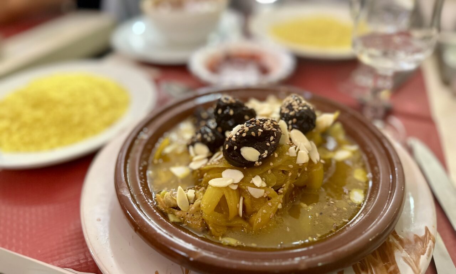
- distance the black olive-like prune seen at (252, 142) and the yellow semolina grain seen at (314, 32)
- about 36.7 cm
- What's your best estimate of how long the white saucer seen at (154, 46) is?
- about 18.2 cm
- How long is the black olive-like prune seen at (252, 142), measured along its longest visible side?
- about 4.3 cm
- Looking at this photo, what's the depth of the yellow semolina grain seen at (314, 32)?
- about 61.9 cm
